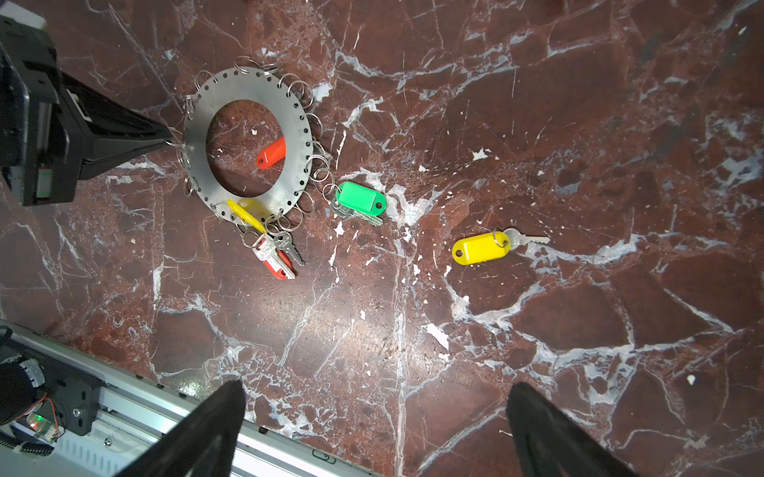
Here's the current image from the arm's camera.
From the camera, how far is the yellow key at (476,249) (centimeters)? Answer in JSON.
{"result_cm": 23.7}
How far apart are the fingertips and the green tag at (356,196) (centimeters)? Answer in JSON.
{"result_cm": 18.0}
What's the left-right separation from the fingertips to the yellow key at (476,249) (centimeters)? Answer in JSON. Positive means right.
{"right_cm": 9.4}
